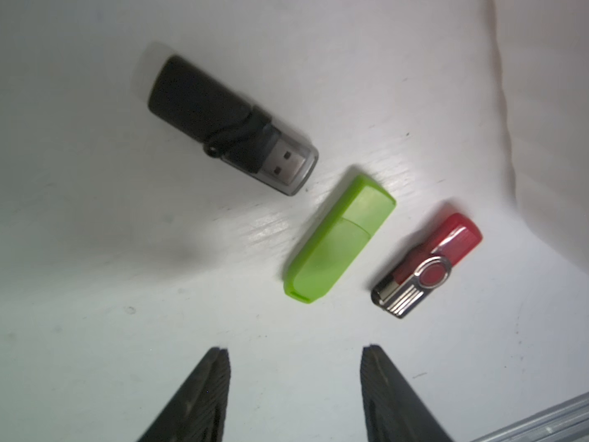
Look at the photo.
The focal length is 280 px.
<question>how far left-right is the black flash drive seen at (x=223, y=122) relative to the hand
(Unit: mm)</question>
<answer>left by 24 millimeters</answer>
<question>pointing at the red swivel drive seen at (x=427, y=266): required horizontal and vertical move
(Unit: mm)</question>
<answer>right by 57 millimeters / up by 8 millimeters</answer>
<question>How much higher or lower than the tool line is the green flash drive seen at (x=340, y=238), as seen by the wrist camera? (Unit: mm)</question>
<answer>up by 26 millimeters</answer>
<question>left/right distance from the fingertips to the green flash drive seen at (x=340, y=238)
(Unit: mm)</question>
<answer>right by 16 millimeters</answer>
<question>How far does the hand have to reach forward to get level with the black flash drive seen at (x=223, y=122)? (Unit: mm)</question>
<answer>25 millimeters</answer>
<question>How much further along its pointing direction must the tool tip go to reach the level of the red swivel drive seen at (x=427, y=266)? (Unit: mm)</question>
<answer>36 millimeters</answer>
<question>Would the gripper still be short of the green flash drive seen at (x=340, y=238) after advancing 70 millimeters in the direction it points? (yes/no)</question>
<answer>no</answer>
